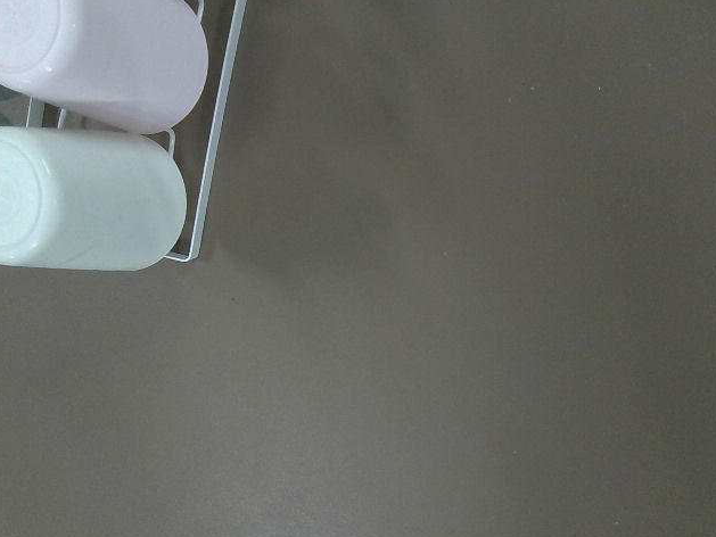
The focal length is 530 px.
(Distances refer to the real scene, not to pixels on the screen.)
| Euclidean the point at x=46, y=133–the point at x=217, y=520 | 316 mm. |
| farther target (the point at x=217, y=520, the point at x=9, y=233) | The point at x=217, y=520. |
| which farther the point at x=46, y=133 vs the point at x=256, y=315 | The point at x=256, y=315. |
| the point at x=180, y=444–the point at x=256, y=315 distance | 120 mm. |
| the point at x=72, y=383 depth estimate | 406 mm. |
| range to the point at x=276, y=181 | 367 mm. |
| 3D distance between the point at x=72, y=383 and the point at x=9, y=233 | 230 mm. |
